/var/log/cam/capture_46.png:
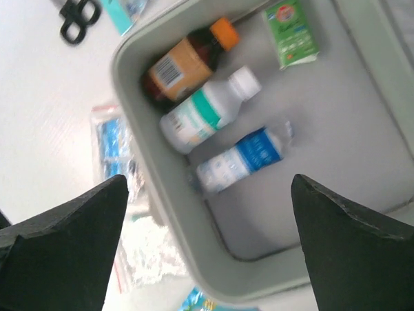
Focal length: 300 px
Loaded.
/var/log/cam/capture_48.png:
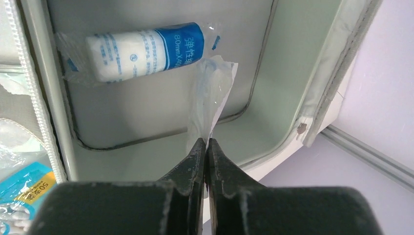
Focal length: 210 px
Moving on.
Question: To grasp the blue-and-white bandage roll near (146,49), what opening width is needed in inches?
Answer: 1.2 inches.

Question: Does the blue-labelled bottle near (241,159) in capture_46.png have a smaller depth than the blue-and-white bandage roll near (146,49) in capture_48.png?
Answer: No.

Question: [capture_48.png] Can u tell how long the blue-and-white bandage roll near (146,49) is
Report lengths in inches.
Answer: 3.3 inches.

